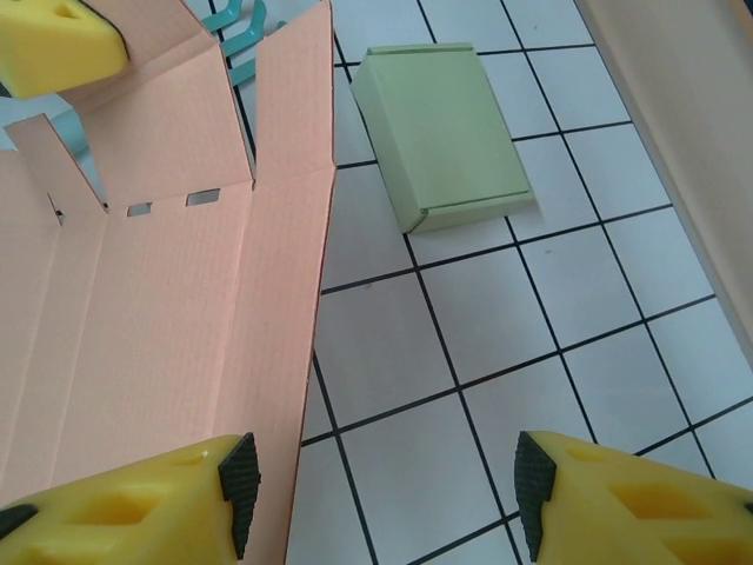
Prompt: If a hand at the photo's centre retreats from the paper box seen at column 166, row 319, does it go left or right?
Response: Right.

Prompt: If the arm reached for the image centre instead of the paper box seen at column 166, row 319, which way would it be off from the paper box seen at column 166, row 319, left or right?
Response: Right.

